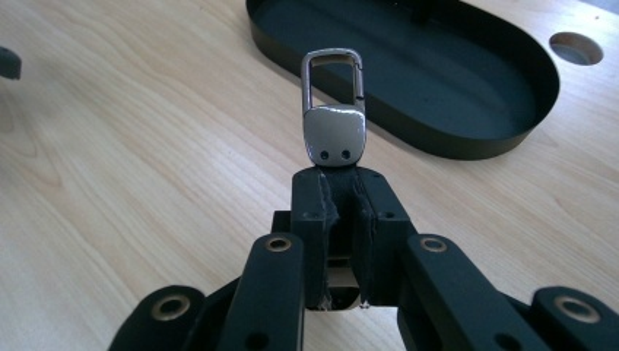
- the camera and the spot at pixel (615, 103) more than 6in apart?
Options: Yes | No
- Yes
- What is the depth value of the spot at pixel (326, 174)?
Options: 4in | 9in | 19in | 39in
- 4in
- How much more distant from the viewpoint is the spot at pixel (326, 180) than the spot at pixel (270, 271)? No need to be exact.
- 2in.
- Looking at this photo, what's the depth of the spot at pixel (381, 310)?
Options: 4in | 15in | 8in | 27in
- 8in
- Less than 12in between the lens and the spot at pixel (47, 263)?
Options: Yes | No
- Yes
- Can you measure the spot at pixel (326, 174) to the spot at pixel (381, 310)?
Options: 2in | 5in | 23in | 11in
- 5in
- Is the camera more than 5in away from the spot at pixel (300, 255)?
Options: No | Yes
- No
- Judging from the image, how far is the spot at pixel (270, 271) from the spot at pixel (47, 263)?
Options: 41in | 9in | 86in | 19in
- 9in
